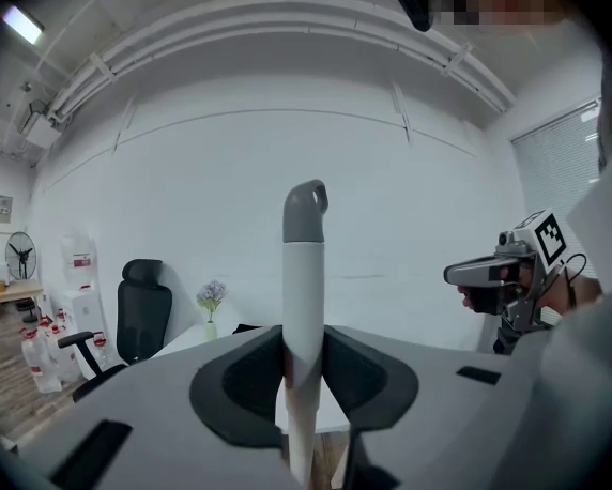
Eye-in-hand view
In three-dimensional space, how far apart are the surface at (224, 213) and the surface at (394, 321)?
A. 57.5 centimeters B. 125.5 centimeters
B. 125.5 centimeters
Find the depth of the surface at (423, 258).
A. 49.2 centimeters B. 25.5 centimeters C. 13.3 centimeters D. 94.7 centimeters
D. 94.7 centimeters
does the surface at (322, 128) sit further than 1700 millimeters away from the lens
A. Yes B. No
B. No
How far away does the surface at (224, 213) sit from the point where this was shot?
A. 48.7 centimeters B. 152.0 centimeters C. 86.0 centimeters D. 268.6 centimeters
C. 86.0 centimeters
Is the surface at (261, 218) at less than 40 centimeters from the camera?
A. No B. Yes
A. No
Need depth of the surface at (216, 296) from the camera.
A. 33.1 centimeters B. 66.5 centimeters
B. 66.5 centimeters
